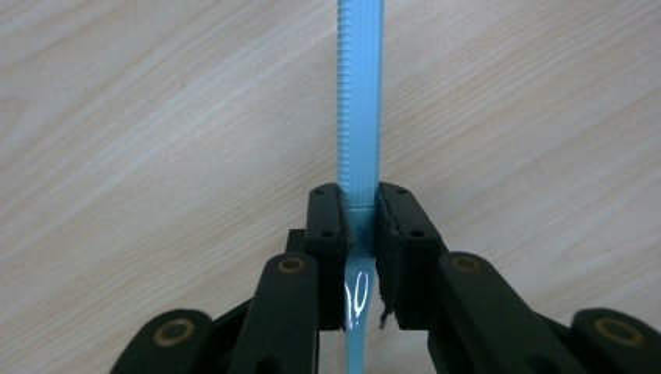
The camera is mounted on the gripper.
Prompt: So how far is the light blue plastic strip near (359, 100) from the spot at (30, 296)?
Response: Estimated: 15.9cm.

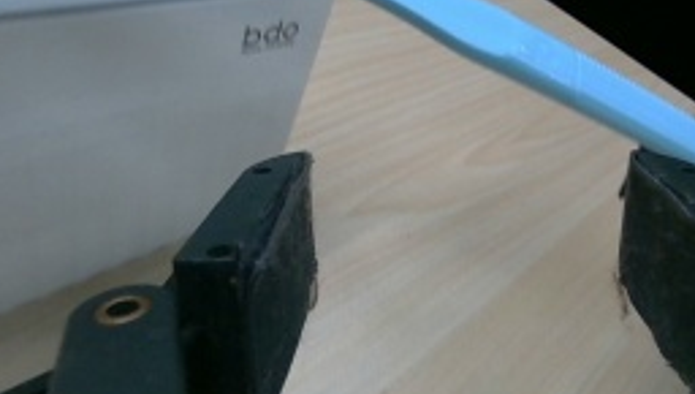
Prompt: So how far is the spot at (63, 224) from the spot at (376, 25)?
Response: Estimated: 27.4cm.

